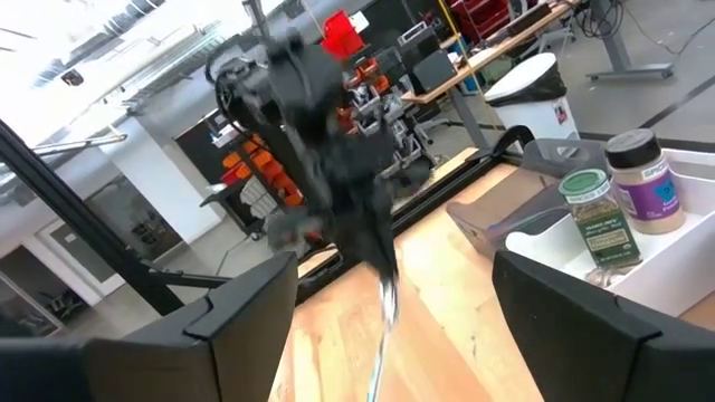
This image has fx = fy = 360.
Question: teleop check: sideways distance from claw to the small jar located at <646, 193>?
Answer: 29.0 centimeters right or so.

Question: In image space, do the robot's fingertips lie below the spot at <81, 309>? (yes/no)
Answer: No.

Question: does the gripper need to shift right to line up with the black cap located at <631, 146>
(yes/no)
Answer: yes

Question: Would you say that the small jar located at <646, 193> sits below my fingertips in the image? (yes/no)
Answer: No.

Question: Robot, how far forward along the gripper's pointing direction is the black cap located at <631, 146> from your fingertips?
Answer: 26.5 centimeters from the fingertips.

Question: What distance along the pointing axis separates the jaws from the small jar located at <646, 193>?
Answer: Looks like 25.9 centimeters.

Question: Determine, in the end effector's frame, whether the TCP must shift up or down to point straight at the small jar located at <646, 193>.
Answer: You'd move down.

